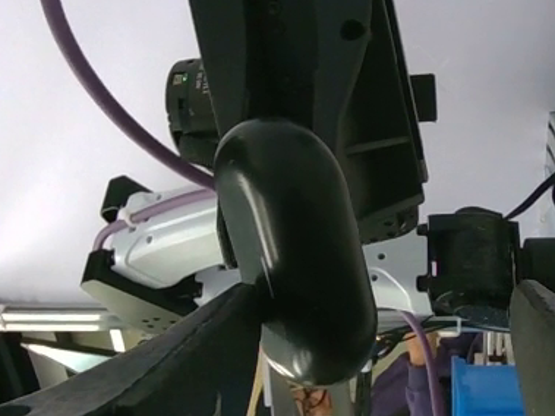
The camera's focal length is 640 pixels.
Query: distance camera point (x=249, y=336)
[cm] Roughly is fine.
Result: about 14 centimetres
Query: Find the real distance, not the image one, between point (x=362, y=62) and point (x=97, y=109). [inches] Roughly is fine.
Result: about 29 inches
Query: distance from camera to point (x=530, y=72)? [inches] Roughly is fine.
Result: about 28 inches
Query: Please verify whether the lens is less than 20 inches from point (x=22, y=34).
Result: no
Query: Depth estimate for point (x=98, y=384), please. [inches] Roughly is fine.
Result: about 4 inches
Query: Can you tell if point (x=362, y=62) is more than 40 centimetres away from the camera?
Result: no
